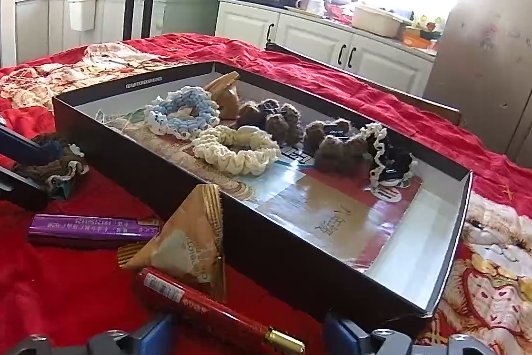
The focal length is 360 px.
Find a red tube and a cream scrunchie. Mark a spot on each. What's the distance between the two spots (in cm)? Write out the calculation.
Red tube: at (162, 291), depth ≈ 15.4 cm
Cream scrunchie: at (212, 143), depth ≈ 26.2 cm
Offset in the image plane ≈ 9.3 cm
Depth offset = 26.2 - 15.4 = 10.8 cm
Straight-line distance = sqrt(offset in the image plane^2 + depth offset^2) = sqrt(9.3^2 + 10.8^2) = 14.3 cm
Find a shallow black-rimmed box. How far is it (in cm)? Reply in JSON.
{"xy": [260, 244], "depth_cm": 17.8}
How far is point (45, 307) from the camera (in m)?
0.153
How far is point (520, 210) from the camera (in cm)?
32.1
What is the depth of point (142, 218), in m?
0.213
